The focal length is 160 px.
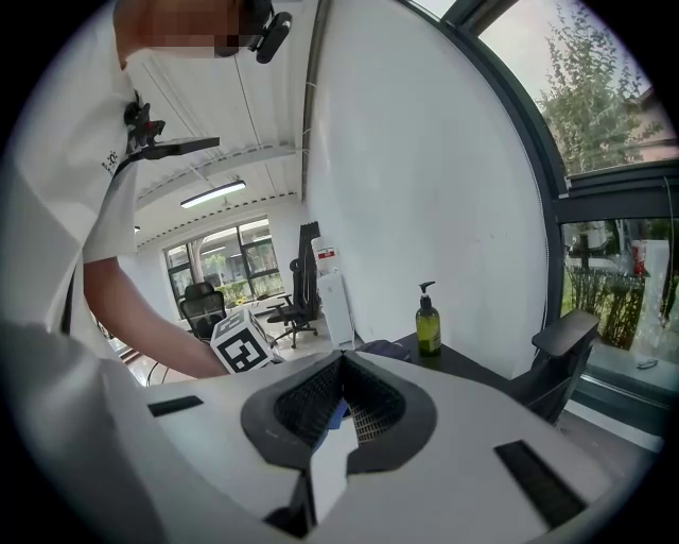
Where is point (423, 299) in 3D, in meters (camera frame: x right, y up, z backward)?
(0.194, -0.064, -0.358)

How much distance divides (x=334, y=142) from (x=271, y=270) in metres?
3.249

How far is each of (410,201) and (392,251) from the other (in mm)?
260

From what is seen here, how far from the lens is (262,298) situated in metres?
3.626

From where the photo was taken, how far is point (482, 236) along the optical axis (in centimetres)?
30.2

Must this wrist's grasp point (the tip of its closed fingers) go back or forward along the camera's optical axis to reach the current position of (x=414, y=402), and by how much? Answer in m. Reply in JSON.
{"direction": "back", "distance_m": 0.056}

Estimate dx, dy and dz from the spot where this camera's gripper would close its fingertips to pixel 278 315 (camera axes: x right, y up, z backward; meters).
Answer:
(-0.879, -0.530, -1.957)

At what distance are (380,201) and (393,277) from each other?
1.241 feet

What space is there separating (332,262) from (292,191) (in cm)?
279.7

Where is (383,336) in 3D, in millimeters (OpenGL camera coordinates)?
(285, -451, -1069)

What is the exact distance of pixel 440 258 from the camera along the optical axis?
1.496ft

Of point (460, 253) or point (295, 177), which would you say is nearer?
point (460, 253)

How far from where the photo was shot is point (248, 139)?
1.592 metres

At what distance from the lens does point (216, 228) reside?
3316mm

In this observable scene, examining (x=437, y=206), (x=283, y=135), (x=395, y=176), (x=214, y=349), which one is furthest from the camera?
(x=283, y=135)

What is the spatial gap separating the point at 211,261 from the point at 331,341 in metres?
3.675

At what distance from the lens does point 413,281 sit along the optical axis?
2.046 feet

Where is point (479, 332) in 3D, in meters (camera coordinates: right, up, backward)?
(0.375, -0.164, -0.347)

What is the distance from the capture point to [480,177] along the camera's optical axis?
26.1 cm

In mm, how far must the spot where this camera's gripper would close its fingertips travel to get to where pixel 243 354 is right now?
156

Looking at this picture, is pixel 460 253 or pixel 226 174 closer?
pixel 460 253

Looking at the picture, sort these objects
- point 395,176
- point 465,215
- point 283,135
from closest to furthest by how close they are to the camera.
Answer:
point 465,215 → point 395,176 → point 283,135

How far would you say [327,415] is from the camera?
8.3cm

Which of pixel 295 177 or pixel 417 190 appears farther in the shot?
pixel 295 177

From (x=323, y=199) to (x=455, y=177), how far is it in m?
1.778

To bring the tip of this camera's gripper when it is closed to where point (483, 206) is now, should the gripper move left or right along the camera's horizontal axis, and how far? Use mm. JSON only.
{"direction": "right", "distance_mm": 324}

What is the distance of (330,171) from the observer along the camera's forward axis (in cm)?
131.9
